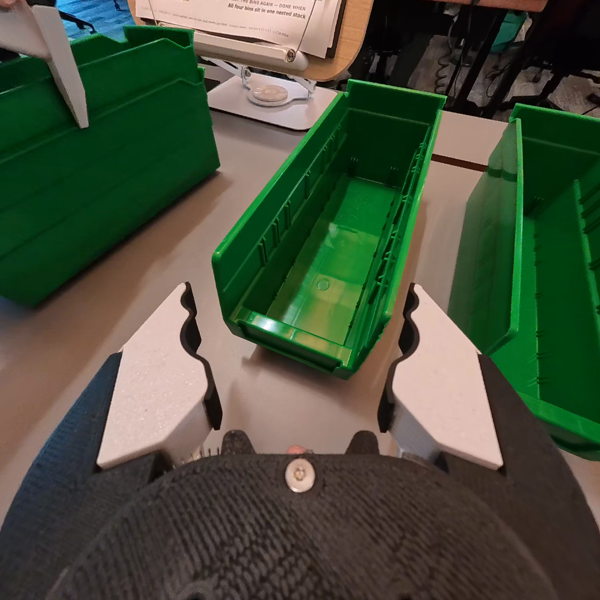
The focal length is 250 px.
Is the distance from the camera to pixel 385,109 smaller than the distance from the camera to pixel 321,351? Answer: No.
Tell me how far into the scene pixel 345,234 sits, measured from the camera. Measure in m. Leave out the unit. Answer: 0.296
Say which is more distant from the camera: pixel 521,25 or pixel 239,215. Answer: pixel 521,25
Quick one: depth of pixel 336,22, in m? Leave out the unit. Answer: 0.290
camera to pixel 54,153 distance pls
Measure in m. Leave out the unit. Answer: 0.193
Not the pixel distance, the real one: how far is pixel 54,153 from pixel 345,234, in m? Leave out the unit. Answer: 0.265
